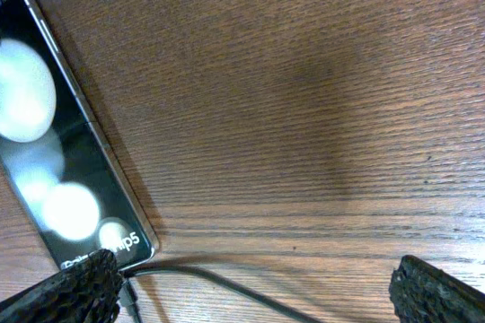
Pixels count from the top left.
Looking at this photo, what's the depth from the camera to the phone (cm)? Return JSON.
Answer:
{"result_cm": 16.9}
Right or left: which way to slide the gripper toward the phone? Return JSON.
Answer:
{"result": "left"}
